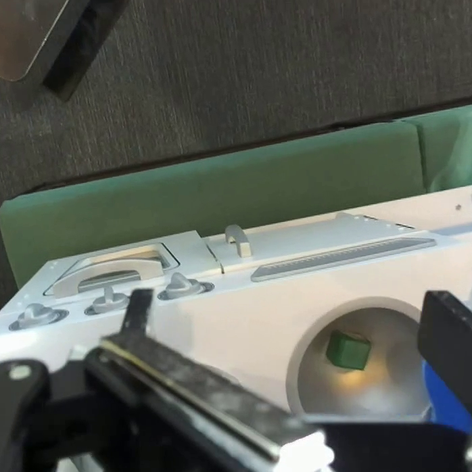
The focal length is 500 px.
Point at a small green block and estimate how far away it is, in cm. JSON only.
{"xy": [348, 351], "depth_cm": 48.0}
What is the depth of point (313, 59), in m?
1.175
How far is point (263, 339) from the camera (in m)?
0.455
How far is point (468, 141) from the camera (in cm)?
83.3
